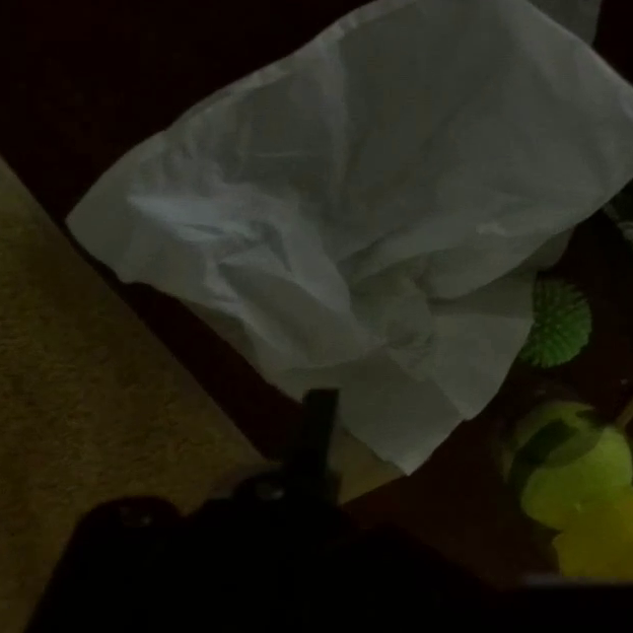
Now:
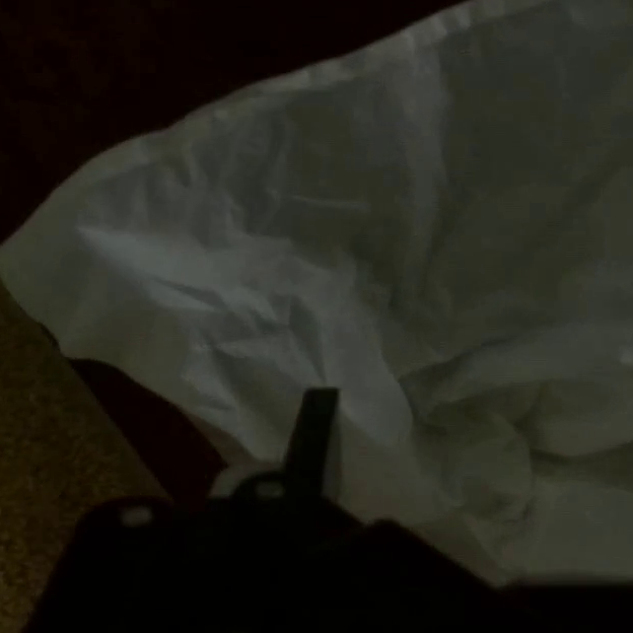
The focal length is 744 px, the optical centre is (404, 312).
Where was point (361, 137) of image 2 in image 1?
[295, 109]
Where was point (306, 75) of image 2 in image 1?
[257, 76]
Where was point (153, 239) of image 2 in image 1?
[173, 198]
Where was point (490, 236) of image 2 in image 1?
[385, 161]
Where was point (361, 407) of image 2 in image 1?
[315, 286]
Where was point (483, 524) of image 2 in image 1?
[402, 352]
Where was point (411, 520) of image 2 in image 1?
[355, 357]
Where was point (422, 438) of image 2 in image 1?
[357, 301]
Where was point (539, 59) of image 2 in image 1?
[404, 42]
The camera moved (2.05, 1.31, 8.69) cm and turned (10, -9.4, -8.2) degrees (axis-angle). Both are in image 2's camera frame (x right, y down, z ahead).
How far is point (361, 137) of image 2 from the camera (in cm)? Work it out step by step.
In image 1: (295, 109)
Lens distortion: small
Without the rotation = (295, 109) rotated by (-10, 9.4, 8.2) degrees = (439, 240)
Disparity in y = 240 - 137 = 103 px
Pixels from centre = 240 - 312 = -72 px
Depth = (focal length · move down - pixels from centre · move ahead) / disparity = (744 · 1.31 - (-72) · 8.69) / 103 = (974.64 - (-625.68)) / 103 = 1600.32 / 103 = 15.5 cm
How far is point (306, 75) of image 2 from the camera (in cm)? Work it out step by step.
In image 1: (257, 76)
Lens distortion: small
Without the rotation = (257, 76) rotated by (-10, 9.4, 8.2) degrees = (408, 206)
Disparity in y = 206 - 75 = 131 px
Pixels from centre = 206 - 312 = -106 px
Depth = (focal length · move down - pixels from centre · move ahead) / disparity = (744 · 1.31 - (-106) · 8.69) / 131 = (974.64 - (-921.14)) / 131 = 1895.78 / 131 = 14.5 cm
